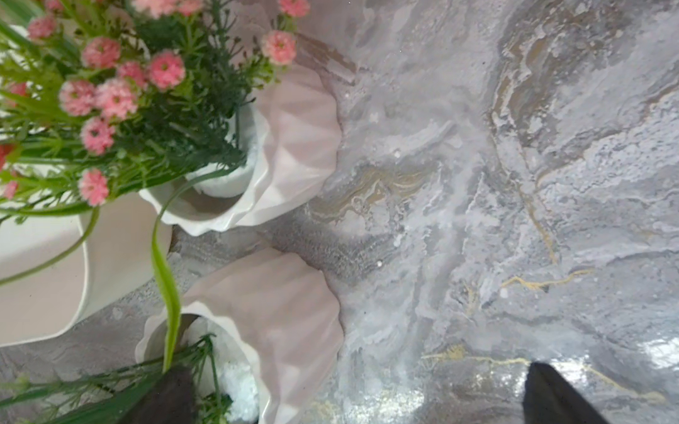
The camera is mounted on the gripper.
camera-to-point x=588, y=243 distance (cm): 21
deeper object, point x=488, y=22 vs point x=183, y=39: point x=488, y=22
which farther point x=93, y=80 vs point x=503, y=317: point x=503, y=317
deeper object, point x=113, y=7 vs point x=588, y=338: point x=588, y=338
point x=488, y=22 → point x=503, y=317 length (cm): 15
